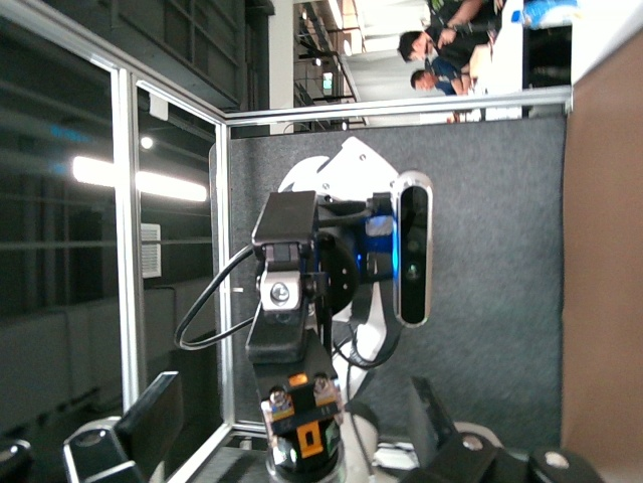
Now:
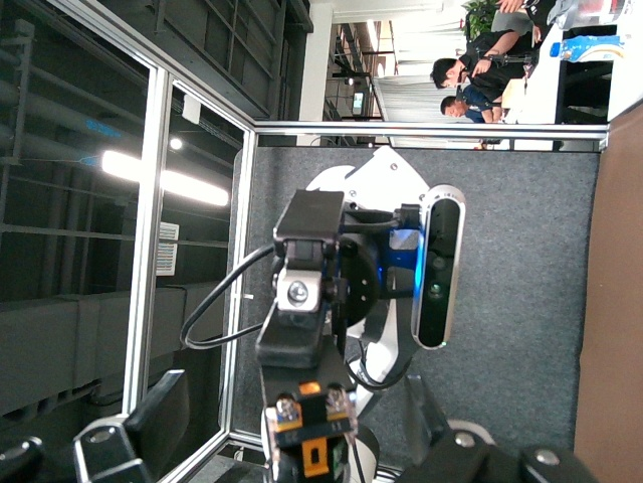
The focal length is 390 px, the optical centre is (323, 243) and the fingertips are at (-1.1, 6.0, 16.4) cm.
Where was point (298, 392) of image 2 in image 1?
[288, 385]
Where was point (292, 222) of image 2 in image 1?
[268, 227]
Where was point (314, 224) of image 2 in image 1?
[289, 227]
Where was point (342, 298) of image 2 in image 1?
[323, 291]
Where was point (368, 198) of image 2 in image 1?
[341, 190]
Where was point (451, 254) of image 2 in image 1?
[423, 237]
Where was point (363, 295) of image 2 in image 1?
[344, 283]
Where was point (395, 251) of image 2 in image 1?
[372, 237]
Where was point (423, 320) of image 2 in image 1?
[404, 300]
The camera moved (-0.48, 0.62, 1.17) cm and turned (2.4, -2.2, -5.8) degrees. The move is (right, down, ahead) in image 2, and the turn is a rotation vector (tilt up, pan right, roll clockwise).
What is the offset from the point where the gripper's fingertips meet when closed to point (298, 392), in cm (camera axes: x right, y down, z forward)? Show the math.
Match in image 1: (288, 385)
Lens distortion: small
With the camera's turn undone = (288, 385) rotated by (-2.4, 2.2, 5.8) degrees = (287, 400)
Shift in x = 287 − 298 = -11 px
Pixels from centre = 287 − 323 = -36 px
Depth = (focal length × move right − pixels from centre × move ahead) ÷ shift = (390 × (-0.48) − (-36) × 1.17) ÷ (-11) = (-187.2 − (-42.12)) ÷ (-11) = -145.08 ÷ (-11) = 13.2 cm
Right of the camera = (x − centre x) × depth ÷ focal length = (298 − 323) × 13.2 ÷ 390 = -0.8 cm
Down from the camera = (y − centre y) × depth ÷ focal length = (392 − 243) × 13.2 ÷ 390 = 5.0 cm
Offset = (right, down, depth) − fingertips = (-0.8, 5.0, 13.2) − (-1.1, 6.0, 16.4) = (0.3, -1.0, -3.2) cm
Between the fingers? maybe
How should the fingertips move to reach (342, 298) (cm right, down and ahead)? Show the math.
Match in image 1: (323, 291)
Lens distortion: small, but there's too little parallax to triangulate reliably
Depth ≈ 17.8 cm
Right of the camera = (x − centre x) × depth ÷ focal length = (342 − 323) × 17.8 ÷ 390 = 0.9 cm
Down from the camera = (y − centre y) × depth ÷ focal length = (298 − 243) × 17.8 ÷ 390 = 2.5 cm
Offset = (right, down, depth) − fingertips = (0.9, 2.5, 17.8) − (-1.1, 6.0, 16.4) = (2.0, -3.5, 1.4) cm
Between the fingers? no
